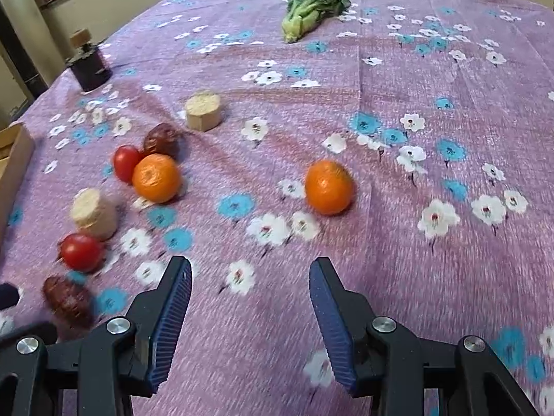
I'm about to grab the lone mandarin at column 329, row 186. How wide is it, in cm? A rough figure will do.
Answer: 3 cm.
